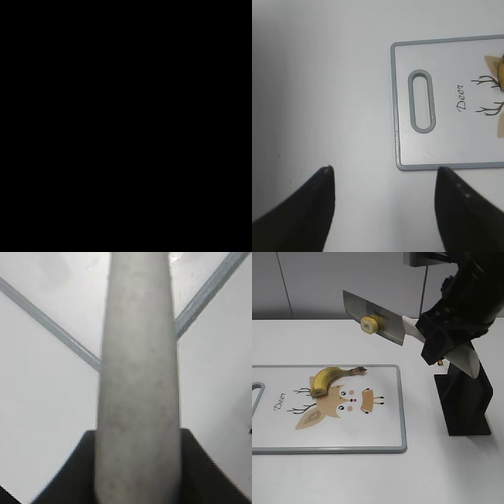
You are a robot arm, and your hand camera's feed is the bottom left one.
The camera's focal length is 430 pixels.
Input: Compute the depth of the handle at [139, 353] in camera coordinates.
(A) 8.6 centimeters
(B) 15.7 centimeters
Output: (A)
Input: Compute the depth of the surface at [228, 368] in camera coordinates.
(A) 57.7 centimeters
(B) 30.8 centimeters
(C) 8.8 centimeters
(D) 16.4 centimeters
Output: (B)
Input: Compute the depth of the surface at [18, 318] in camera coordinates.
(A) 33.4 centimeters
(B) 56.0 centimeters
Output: (A)
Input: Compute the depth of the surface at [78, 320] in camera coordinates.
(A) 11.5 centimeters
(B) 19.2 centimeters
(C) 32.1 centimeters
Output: (C)
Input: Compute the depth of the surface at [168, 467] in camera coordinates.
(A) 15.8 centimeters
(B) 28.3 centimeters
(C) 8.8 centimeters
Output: (C)
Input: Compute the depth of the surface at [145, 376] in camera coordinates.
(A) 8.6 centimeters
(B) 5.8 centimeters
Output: (A)
